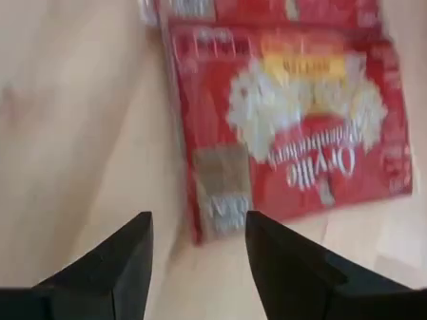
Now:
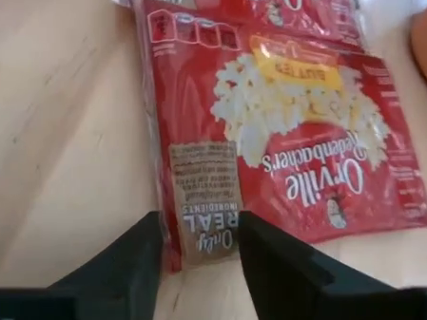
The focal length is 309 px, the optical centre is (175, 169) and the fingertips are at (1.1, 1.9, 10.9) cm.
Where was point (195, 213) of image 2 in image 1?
[213, 203]
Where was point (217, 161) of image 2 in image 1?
[230, 160]
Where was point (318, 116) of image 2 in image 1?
[319, 108]
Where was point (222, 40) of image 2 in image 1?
[236, 51]
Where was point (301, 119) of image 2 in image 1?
[304, 113]
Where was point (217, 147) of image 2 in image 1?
[230, 148]
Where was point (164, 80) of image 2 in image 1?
[188, 96]
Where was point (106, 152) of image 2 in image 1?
[144, 152]
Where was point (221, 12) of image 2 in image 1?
[238, 15]
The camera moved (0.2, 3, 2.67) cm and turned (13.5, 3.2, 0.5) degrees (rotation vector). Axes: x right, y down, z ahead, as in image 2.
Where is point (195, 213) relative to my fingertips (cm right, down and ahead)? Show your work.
Same point in image 1: (213, 203)
Lens distortion: small
Without the rotation = (213, 203) rotated by (-13.5, -3.2, -0.5) degrees = (198, 279)
Disparity in y = 279 - 213 = 66 px
Pixels from centre = 279 - 169 = 110 px
Depth = (focal length * move down - pixels from centre * move ahead) / disparity = (309 * 3 - 110 * 2.67) / 66 = (927 - 293.7) / 66 = 633.3 / 66 = 9.6 cm
Right of the camera = (x - centre x) * depth / focal length = (195 - 175) * 9.6 / 309 = 0.6 cm
Down from the camera = (y - centre y) * depth / focal length = (213 - 169) * 9.6 / 309 = 1.4 cm
From the fingertips = (right, down, depth) - fingertips = (0.6, 1.4, 9.6) - (1.1, 1.9, 10.9) = (-0.5, -0.5, -1.3) cm
Between the fingers? yes
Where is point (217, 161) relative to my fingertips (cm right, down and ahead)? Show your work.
Same point in image 1: (230, 160)
Lens distortion: small
Without the rotation = (230, 160) rotated by (-13.5, -3.2, -0.5) degrees = (213, 233)
Disparity in y = 233 - 161 = 72 px
Pixels from centre = 233 - 169 = 64 px
Depth = (focal length * move down - pixels from centre * move ahead) / disparity = (309 * 3 - 64 * 2.67) / 72 = (927 - 170.88) / 72 = 756.12 / 72 = 10.5 cm
Right of the camera = (x - centre x) * depth / focal length = (217 - 175) * 10.5 / 309 = 1.4 cm
Down from the camera = (y - centre y) * depth / focal length = (161 - 169) * 10.5 / 309 = -0.3 cm
From the fingertips = (right, down, depth) - fingertips = (1.4, -0.3, 10.5) - (1.1, 1.9, 10.9) = (0.3, -2.2, -0.4) cm
Between the fingers? no
